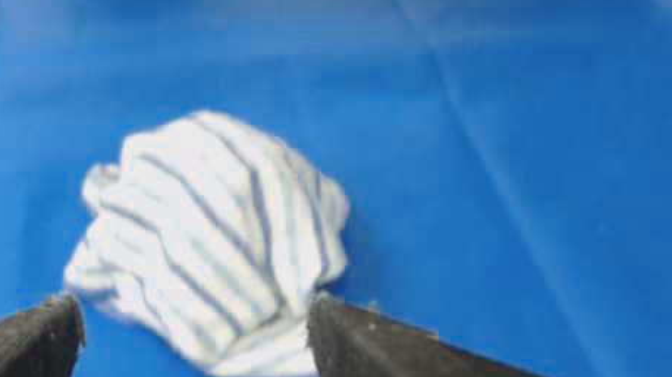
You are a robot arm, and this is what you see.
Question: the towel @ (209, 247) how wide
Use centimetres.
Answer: 11.4 cm

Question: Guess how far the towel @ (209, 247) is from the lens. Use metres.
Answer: 0.398 m

